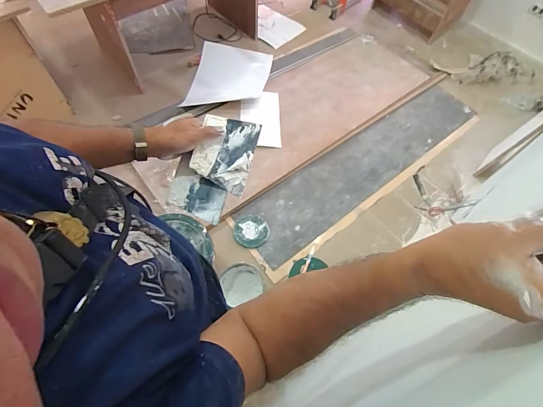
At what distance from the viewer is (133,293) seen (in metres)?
0.23

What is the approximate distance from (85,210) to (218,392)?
0.18 meters

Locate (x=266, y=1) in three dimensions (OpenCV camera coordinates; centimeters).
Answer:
(-4.0, -164.7, 244.8)

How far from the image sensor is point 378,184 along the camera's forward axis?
5.575 feet

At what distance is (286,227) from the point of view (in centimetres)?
156.3

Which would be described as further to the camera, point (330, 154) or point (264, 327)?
point (330, 154)

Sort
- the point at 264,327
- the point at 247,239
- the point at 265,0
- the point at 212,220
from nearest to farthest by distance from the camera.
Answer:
the point at 264,327 → the point at 212,220 → the point at 247,239 → the point at 265,0

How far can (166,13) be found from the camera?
2.24 meters

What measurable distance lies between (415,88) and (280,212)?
4.114 feet

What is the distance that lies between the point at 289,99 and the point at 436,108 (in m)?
0.96

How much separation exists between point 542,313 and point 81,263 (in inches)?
11.43

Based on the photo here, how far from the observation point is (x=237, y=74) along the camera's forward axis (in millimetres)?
1985

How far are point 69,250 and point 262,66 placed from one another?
1.99 meters

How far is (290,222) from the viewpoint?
5.178 ft

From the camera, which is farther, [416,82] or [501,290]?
[416,82]

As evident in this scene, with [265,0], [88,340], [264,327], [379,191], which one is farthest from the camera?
[265,0]

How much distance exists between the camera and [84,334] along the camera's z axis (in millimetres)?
191

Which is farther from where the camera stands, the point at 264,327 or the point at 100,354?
the point at 264,327

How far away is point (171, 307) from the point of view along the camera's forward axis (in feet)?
0.85

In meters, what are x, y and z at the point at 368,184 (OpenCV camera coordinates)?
(0.519, -0.107, 1.689)

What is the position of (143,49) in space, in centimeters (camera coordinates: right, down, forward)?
(-87.5, -105.8, 208.9)

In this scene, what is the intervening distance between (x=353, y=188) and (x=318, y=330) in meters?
1.44

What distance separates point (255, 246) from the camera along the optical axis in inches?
59.14
